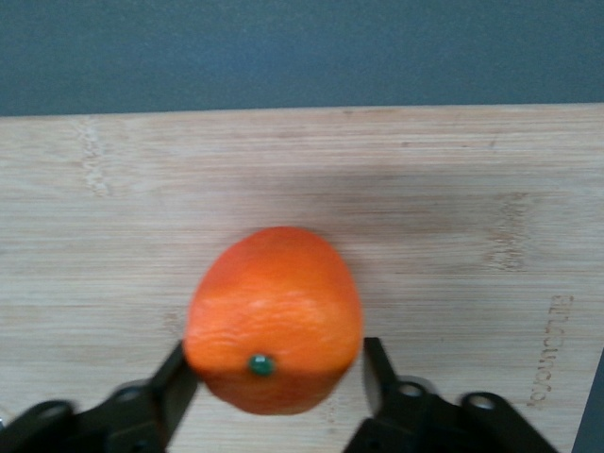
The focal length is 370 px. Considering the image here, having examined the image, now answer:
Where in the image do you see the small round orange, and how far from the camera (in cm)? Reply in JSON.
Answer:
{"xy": [273, 315], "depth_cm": 11.8}

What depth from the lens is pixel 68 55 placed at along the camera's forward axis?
0.516 ft

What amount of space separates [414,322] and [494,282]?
1.61 inches

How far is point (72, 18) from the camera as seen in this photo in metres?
0.152

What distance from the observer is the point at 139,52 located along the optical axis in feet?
0.511

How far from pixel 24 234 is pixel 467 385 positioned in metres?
0.232

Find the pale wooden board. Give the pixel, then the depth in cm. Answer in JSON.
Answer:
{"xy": [453, 227], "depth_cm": 16.0}

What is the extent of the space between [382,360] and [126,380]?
0.480 ft

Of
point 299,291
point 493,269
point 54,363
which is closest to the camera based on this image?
point 299,291

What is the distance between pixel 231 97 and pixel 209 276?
0.261 feet

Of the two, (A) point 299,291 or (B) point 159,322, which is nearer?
(A) point 299,291

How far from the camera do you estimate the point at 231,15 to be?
15.0cm

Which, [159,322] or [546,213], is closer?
[546,213]

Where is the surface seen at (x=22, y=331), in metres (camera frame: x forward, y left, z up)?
(0.191, 0.149, -0.053)

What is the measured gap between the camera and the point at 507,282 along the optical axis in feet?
0.551

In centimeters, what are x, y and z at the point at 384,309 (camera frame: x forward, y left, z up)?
(17.6, -3.8, -3.8)

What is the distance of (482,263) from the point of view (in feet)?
0.543

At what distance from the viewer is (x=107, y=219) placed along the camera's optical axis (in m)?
0.167

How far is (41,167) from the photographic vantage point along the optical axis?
0.526ft
